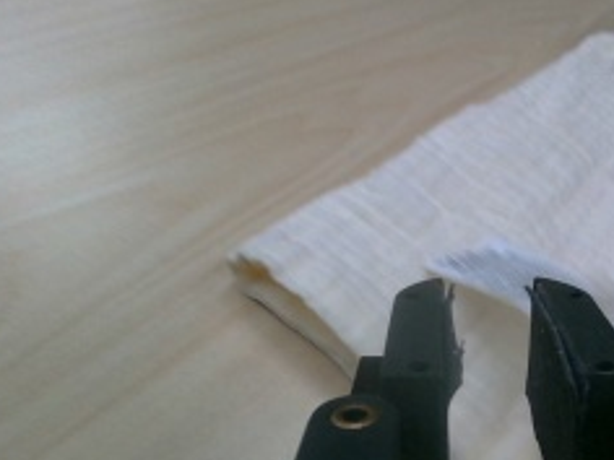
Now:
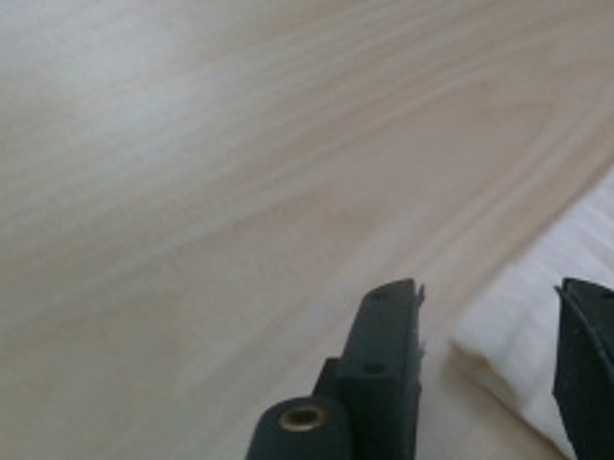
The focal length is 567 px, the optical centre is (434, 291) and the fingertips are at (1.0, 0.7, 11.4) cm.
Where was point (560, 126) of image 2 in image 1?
[352, 141]
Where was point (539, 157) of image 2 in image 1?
[332, 162]
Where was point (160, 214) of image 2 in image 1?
[14, 198]
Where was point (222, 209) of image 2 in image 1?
[68, 195]
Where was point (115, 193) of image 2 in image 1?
out of view
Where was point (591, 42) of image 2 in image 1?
[388, 85]
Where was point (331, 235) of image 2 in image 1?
[156, 214]
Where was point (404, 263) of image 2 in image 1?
[212, 233]
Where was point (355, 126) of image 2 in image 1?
[187, 141]
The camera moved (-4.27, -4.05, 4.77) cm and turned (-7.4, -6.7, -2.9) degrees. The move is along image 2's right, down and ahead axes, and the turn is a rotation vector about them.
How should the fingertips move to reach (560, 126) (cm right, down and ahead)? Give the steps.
Same point in image 1: (352, 141)
Lens distortion: small
Without the rotation = (352, 141) rotated by (7.4, 6.7, 2.9) degrees = (427, 59)
Disparity in x = 427 - 560 = -133 px
Pixels from centre = 427 - 434 = -7 px
Depth = (focal length * move right - pixels from centre * move ahead) / disparity = (567 * (-4.27) - (-7) * 4.77) / (-133) = (-2421.09 - (-33.39)) / (-133) = -2387.7 / (-133) = 18.0 cm
Right of the camera = (x - centre x) * depth / focal length = (560 - 434) * 18.0 / 567 = 4.0 cm
Down from the camera = (y - centre y) * depth / focal length = (126 - 291) * 18.0 / 567 = -5.2 cm
From the fingertips = (right, down, depth) - fingertips = (4.0, -5.2, 18.0) - (1.0, 0.7, 11.4) = (3.0, -5.9, 6.6) cm
If I closed now, would that point be between the fingertips? no
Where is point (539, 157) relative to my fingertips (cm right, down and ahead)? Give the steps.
Same point in image 1: (332, 162)
Lens distortion: small
Without the rotation = (332, 162) rotated by (7.4, 6.7, 2.9) degrees = (405, 81)
Disparity in x = 405 - 539 = -134 px
Pixels from centre = 405 - 434 = -29 px
Depth = (focal length * move right - pixels from centre * move ahead) / disparity = (567 * (-4.27) - (-29) * 4.77) / (-134) = (-2421.09 - (-138.33)) / (-134) = -2282.76 / (-134) = 17.0 cm
Right of the camera = (x - centre x) * depth / focal length = (539 - 434) * 17.0 / 567 = 3.1 cm
Down from the camera = (y - centre y) * depth / focal length = (157 - 291) * 17.0 / 567 = -4.0 cm
From the fingertips = (right, down, depth) - fingertips = (3.1, -4.0, 17.0) - (1.0, 0.7, 11.4) = (2.1, -4.7, 5.6) cm
If I closed now, would that point be between the fingertips? no
